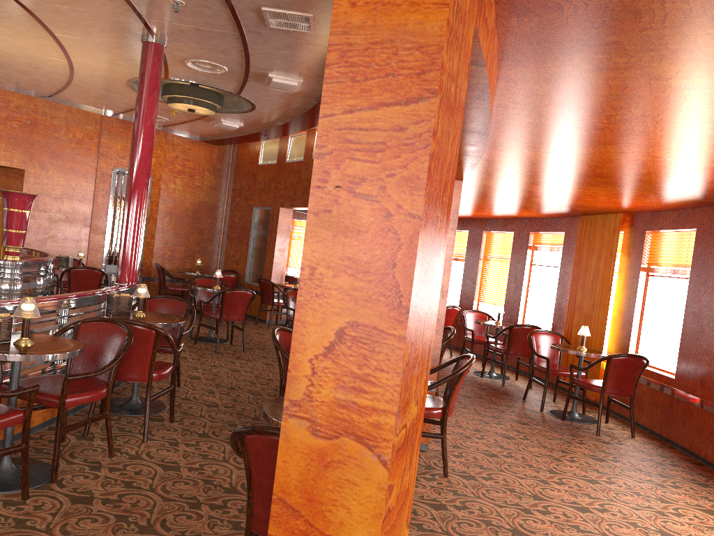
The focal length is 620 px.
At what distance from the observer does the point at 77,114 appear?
9857 millimetres

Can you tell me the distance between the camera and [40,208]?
31.5ft

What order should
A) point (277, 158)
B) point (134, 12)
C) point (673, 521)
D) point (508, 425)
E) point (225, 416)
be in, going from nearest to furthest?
point (673, 521)
point (225, 416)
point (134, 12)
point (508, 425)
point (277, 158)

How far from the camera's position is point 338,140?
4.53 ft

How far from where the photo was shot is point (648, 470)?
4.90 meters

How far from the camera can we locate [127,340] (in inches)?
146

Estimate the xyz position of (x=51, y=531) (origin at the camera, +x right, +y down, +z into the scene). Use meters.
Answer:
(-1.38, 1.15, 2.79)

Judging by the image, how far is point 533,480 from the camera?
432cm

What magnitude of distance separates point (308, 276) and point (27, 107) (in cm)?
960

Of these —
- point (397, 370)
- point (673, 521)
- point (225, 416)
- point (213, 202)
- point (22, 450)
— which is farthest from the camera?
point (213, 202)

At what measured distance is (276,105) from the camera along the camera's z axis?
26.6 ft

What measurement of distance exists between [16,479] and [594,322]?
615 centimetres

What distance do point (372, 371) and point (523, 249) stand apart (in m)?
8.24

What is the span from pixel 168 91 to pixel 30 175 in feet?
10.2

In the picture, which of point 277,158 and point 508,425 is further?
point 277,158

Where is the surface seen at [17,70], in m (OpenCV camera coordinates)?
(-4.39, -2.66, 7.99)

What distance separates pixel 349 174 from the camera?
54.0 inches

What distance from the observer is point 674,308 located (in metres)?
6.17

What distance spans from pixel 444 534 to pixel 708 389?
336 centimetres

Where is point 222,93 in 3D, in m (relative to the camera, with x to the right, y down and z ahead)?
(-1.90, -2.58, 8.73)

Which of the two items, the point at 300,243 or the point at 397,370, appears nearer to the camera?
the point at 397,370

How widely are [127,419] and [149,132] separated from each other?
2778 millimetres

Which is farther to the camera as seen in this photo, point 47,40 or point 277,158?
point 277,158
